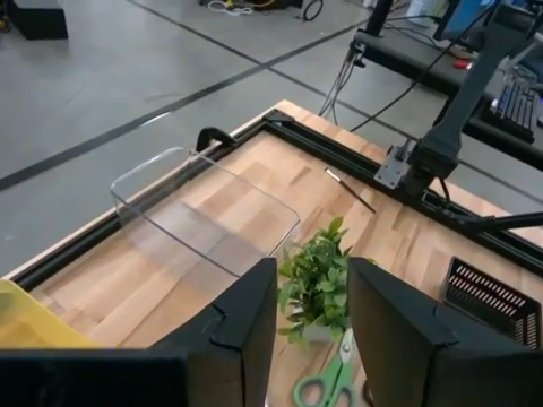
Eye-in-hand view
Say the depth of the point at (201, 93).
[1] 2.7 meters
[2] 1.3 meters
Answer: 1
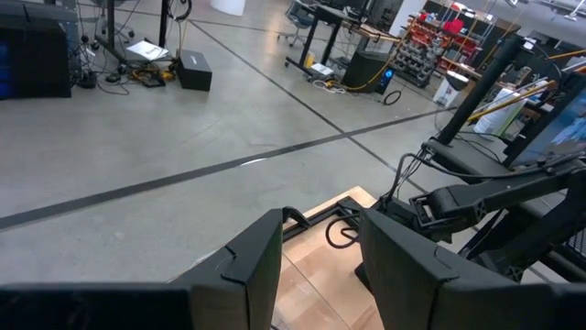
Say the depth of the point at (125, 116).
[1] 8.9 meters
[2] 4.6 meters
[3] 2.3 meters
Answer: 3
